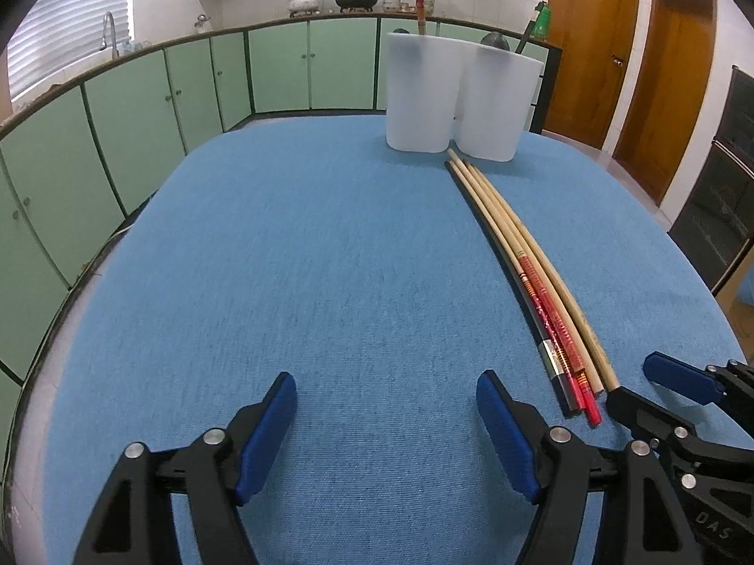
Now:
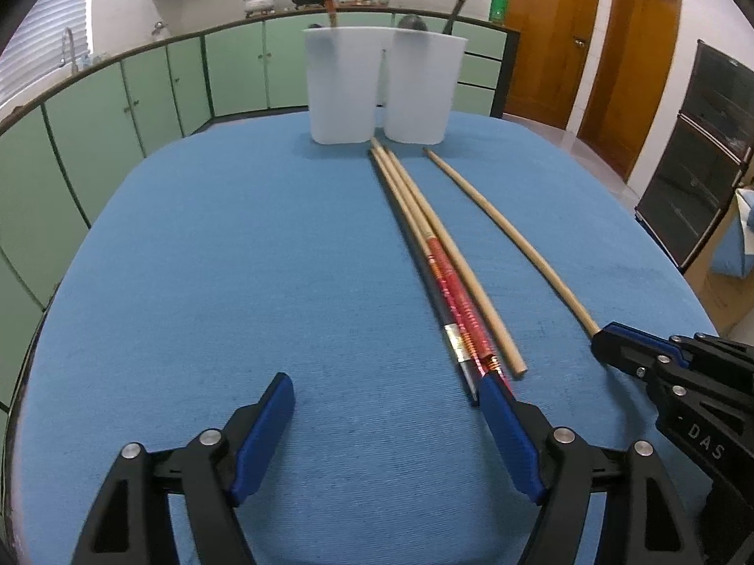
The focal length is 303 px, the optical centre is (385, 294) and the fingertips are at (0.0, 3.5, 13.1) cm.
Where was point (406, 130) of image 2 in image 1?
[480, 145]
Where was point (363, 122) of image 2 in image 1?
[440, 132]
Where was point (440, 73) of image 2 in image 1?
[517, 92]
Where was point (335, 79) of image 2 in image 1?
[418, 87]
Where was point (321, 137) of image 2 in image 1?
[397, 143]
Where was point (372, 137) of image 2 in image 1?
[448, 148]
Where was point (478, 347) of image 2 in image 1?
[571, 362]
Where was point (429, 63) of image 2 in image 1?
[508, 81]
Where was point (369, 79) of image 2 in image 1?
[449, 91]
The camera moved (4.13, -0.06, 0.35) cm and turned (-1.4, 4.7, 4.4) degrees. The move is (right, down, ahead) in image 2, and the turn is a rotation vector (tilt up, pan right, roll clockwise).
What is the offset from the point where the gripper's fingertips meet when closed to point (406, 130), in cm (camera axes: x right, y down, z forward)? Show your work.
In image 1: (480, 145)
Lens distortion: too large to triangulate
Estimated depth ≈ 27.2 cm
Right of the camera ≈ 2.1 cm
Down from the camera ≈ -16.5 cm
Offset = (right, down, depth) - fingertips = (2.1, -16.5, 27.2) - (0.0, 3.5, 13.1) = (2.1, -20.0, 14.1) cm
Between the fingers? no
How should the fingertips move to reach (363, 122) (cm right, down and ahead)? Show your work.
In image 1: (440, 132)
Lens distortion: too large to triangulate
Estimated depth ≈ 26.1 cm
Right of the camera ≈ -2.2 cm
Down from the camera ≈ -16.8 cm
Offset = (right, down, depth) - fingertips = (-2.2, -16.8, 26.1) - (0.0, 3.5, 13.1) = (-2.2, -20.3, 13.0) cm
Between the fingers? no
